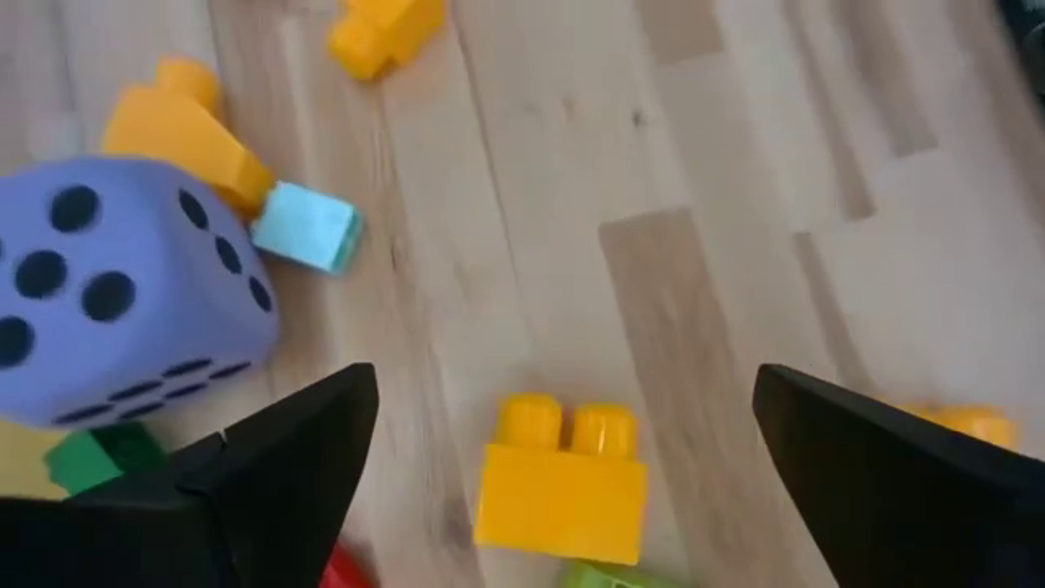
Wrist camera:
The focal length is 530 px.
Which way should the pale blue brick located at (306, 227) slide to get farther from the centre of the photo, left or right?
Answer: left
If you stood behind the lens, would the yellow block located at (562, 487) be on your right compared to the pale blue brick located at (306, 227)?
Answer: yes
